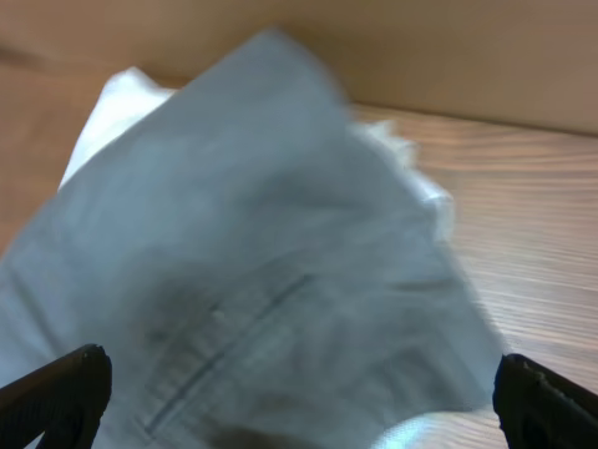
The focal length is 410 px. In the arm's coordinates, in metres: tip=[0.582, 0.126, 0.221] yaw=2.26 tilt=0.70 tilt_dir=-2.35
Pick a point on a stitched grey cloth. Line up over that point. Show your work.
Stitched grey cloth: pixel (131, 278)
Where the gripper would land: (328, 338)
Offset right in the picture ~ -0.121 m
Offset up in the picture ~ 0.037 m
Picture right, in the arm's axes = (cos(yaw), sin(yaw)) = (cos(2.26), sin(2.26)) = (-0.636, 0.772)
Picture up, in the arm's axes = (-sin(yaw), cos(yaw)) = (-0.772, -0.636)
Move = offset right * picture right + offset up * picture up = -0.121 * (-0.636, 0.772) + 0.037 * (-0.772, -0.636) = (0.048, -0.117) m
Target = tip + move = (0.582, 0.126) + (0.048, -0.117) = (0.630, 0.009) m
Distance to move = sqrt(0.048**2 + (-0.117)**2) = 0.126 m
Lined up before moving (within 0.02 m)? 0.126 >= 0.02, so no
